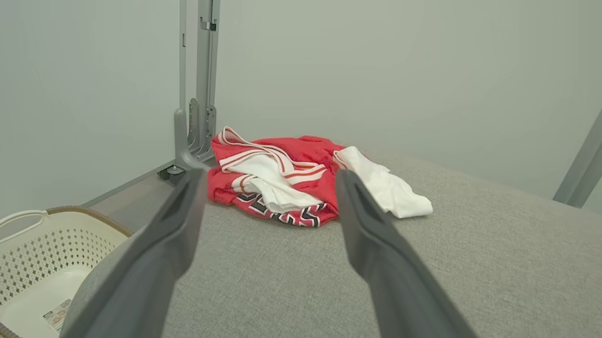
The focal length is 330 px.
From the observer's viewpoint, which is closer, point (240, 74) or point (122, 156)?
point (122, 156)

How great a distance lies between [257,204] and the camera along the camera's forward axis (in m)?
0.354

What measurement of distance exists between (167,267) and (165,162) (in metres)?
0.982

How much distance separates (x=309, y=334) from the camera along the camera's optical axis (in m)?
0.255

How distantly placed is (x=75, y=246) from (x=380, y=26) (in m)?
0.863

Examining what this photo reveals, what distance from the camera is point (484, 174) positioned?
84.7cm

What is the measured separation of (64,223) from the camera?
611 millimetres

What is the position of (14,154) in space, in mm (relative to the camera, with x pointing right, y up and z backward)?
(-552, 28, -552)

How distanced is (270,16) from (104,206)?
0.710m

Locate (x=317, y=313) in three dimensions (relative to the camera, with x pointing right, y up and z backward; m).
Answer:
(0.013, -0.119, -0.269)

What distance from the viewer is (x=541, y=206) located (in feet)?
1.582

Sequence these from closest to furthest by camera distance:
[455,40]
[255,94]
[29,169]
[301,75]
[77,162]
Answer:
[29,169], [77,162], [455,40], [301,75], [255,94]

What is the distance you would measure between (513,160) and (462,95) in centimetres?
19.5

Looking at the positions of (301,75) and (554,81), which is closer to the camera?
(554,81)

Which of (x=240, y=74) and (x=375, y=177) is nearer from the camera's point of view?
(x=375, y=177)

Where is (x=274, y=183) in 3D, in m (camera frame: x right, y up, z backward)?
(-0.031, -0.017, -0.369)

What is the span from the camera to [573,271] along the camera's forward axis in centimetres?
35.3

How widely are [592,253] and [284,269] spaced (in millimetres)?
349

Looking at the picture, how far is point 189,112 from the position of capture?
1073mm

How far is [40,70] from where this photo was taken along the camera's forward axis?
549mm

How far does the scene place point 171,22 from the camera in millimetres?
807

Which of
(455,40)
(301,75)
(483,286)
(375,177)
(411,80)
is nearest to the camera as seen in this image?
(483,286)

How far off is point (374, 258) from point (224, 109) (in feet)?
3.415
